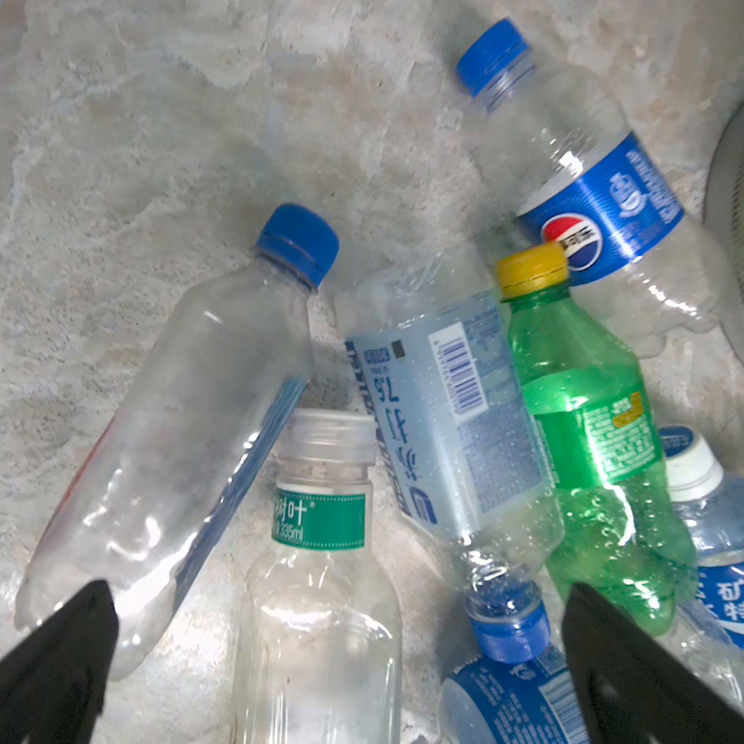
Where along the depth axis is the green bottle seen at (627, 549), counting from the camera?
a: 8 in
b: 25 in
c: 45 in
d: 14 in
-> a
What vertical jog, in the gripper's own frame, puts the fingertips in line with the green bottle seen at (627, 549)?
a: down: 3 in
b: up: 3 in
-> a
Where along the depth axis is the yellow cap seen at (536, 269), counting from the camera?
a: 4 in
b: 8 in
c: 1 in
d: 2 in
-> b
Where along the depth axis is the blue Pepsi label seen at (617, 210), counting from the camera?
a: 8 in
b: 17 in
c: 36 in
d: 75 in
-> a
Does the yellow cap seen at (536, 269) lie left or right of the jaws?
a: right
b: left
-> a
